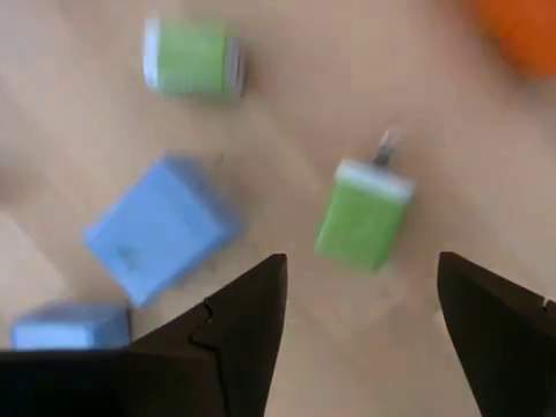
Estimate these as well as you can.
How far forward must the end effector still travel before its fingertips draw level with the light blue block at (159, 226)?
approximately 4.9 cm
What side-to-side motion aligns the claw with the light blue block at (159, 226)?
8.3 cm left
